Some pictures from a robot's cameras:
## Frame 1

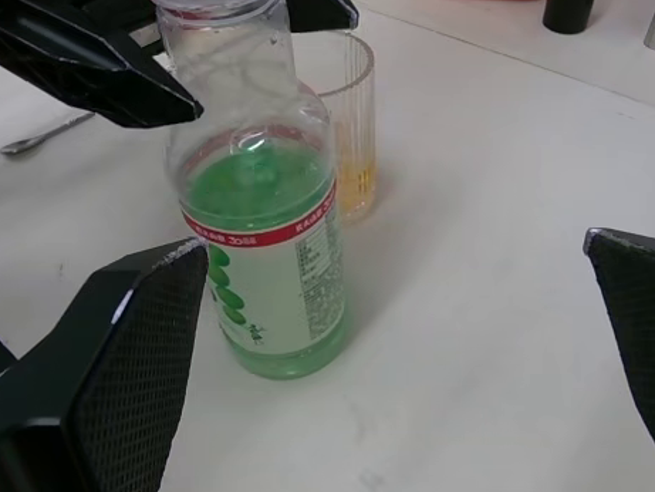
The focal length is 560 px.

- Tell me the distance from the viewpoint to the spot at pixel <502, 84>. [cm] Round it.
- ~41 cm.
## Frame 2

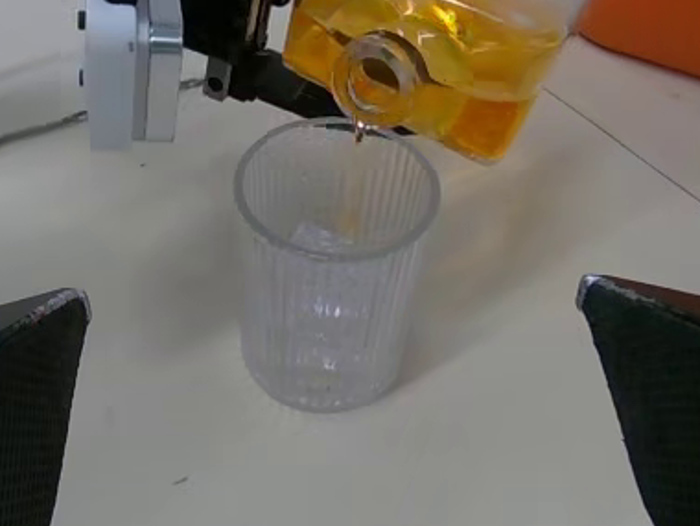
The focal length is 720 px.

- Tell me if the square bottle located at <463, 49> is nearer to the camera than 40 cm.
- Yes.
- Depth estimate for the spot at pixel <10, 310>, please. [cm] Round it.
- ~8 cm.
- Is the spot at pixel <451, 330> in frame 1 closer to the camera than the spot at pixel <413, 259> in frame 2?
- No.
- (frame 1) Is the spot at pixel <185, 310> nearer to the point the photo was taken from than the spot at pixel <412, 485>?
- Yes.
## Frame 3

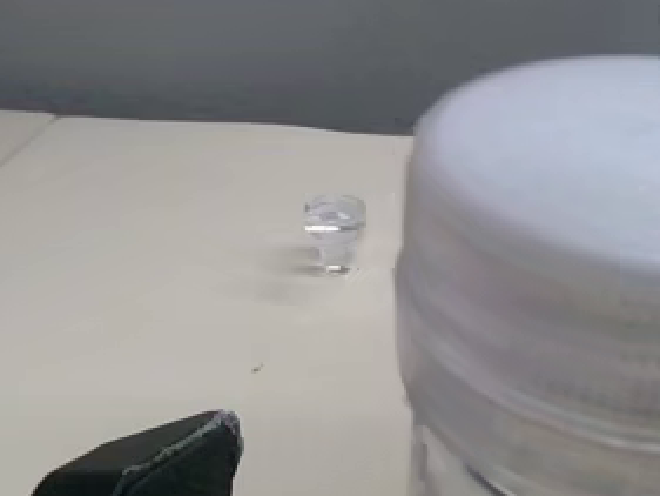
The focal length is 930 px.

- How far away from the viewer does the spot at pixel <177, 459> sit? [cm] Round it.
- ~9 cm.
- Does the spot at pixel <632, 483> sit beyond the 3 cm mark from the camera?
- Yes.
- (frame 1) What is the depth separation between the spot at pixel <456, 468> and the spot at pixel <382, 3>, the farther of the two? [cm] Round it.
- ~28 cm.
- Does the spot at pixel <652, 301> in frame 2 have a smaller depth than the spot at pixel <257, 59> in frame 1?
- Yes.
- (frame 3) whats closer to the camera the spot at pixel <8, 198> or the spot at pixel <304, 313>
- The spot at pixel <304, 313>.
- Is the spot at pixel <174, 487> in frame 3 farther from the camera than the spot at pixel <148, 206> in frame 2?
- No.
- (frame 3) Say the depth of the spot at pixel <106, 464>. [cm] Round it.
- ~8 cm.
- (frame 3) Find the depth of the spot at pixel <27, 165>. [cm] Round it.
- ~56 cm.
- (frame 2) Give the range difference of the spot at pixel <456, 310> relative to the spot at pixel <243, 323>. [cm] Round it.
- ~5 cm.
